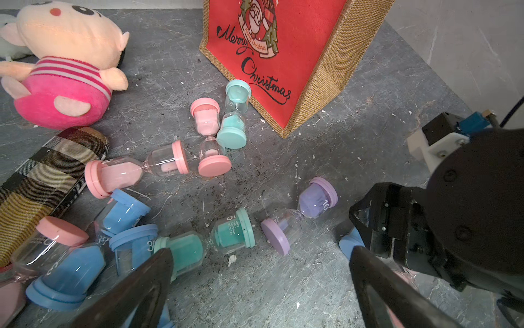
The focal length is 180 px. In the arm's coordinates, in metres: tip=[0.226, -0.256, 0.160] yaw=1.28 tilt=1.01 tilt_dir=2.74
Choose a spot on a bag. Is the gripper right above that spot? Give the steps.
Bag: at (290, 46)
Spot straight below the gripper: (240, 268)
Gap right in the image ≈ 0.042 m
Gap up in the image ≈ 0.236 m
Image right, in the arm's axes = (cos(yaw), sin(yaw)) = (cos(1.28), sin(1.28)) = (0.287, 0.958)
Image up, in the arm's axes = (-sin(yaw), cos(yaw)) = (-0.958, 0.287)
Move = gap right * image right + gap up * image up = 0.042 * (0.287, 0.958) + 0.236 * (-0.958, 0.287) = (-0.214, 0.108) m
New position = tip + move = (0.226, -0.256) + (-0.214, 0.108) = (0.012, -0.148) m
Length of the move = sqrt((-0.214)^2 + 0.108^2) = 0.240 m
Lined up (within 0.02 m)? 0.240 >= 0.02, so no
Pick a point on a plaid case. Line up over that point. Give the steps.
Plaid case: at (44, 186)
Spot straight below the gripper: (240, 268)
Gap right in the image ≈ -0.217 m
Gap up in the image ≈ 0.070 m
Image right, in the arm's axes = (cos(yaw), sin(yaw)) = (cos(1.28), sin(1.28)) = (0.287, 0.958)
Image up, in the arm's axes = (-sin(yaw), cos(yaw)) = (-0.958, 0.287)
Move = gap right * image right + gap up * image up = -0.217 * (0.287, 0.958) + 0.070 * (-0.958, 0.287) = (-0.129, -0.188) m
New position = tip + move = (0.226, -0.256) + (-0.129, -0.188) = (0.097, -0.444) m
Length of the move = sqrt((-0.129)^2 + (-0.188)^2) = 0.228 m
Lined up before the move (within 0.02 m)? 0.228 >= 0.02, so no
